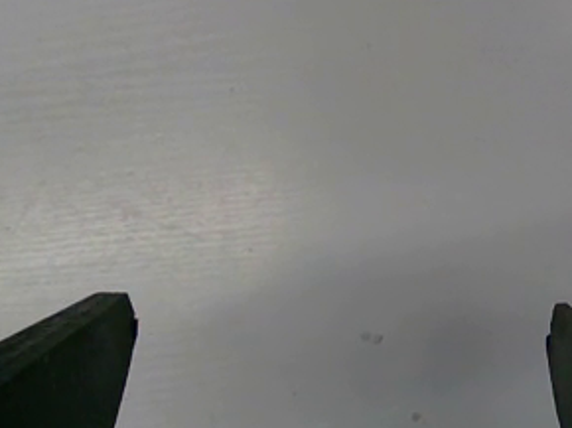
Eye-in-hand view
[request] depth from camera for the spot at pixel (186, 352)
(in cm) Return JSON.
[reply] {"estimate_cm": 34.2}
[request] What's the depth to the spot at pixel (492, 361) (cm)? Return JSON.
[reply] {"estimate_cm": 34.2}
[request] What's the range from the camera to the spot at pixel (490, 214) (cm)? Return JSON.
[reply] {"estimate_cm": 34.5}
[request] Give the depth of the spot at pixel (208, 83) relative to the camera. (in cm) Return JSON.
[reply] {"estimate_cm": 34.8}
